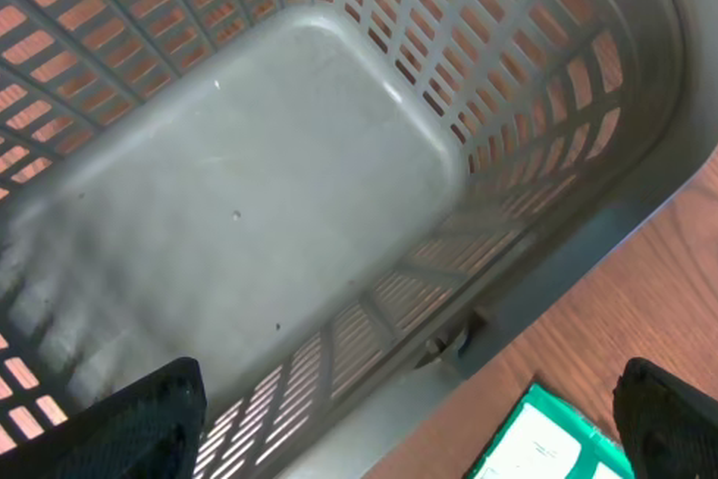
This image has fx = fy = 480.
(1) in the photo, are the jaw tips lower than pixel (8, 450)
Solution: No
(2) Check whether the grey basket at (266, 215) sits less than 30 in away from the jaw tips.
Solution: Yes
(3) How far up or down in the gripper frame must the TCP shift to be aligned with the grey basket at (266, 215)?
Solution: 4.1 in down
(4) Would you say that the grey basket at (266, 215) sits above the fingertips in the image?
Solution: Yes
